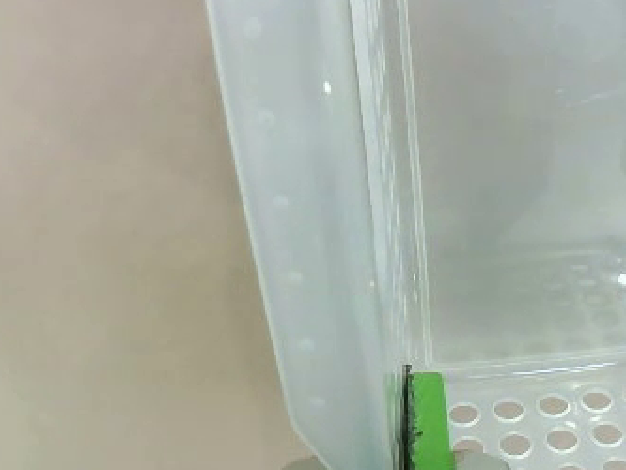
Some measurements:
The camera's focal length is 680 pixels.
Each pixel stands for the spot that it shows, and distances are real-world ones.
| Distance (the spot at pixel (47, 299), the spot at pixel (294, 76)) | 15.5cm |
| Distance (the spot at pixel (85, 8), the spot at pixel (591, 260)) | 15.6cm |
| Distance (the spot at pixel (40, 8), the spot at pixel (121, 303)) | 8.8cm |
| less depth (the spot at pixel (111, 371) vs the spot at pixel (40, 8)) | the spot at pixel (40, 8) |
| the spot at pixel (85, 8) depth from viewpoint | 15.7cm |
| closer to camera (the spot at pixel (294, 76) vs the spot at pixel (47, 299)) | the spot at pixel (294, 76) |
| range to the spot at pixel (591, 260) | 18.8cm |
